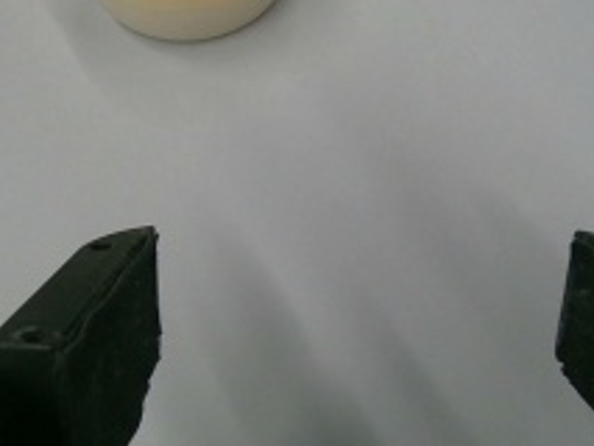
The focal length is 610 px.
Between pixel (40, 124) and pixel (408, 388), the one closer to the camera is pixel (408, 388).
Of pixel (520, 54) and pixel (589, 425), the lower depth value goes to pixel (589, 425).
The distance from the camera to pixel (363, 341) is 140 millimeters.
